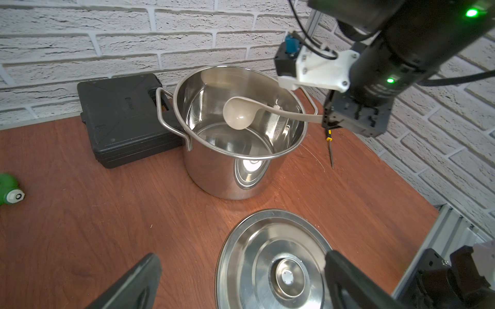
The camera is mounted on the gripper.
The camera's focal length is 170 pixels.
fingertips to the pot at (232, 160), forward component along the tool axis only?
Roughly 18.8cm.
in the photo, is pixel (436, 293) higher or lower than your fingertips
Lower.
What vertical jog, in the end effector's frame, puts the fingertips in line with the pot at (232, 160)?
4.1cm down.
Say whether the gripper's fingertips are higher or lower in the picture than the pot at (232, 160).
Lower.
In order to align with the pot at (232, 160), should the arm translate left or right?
Left.
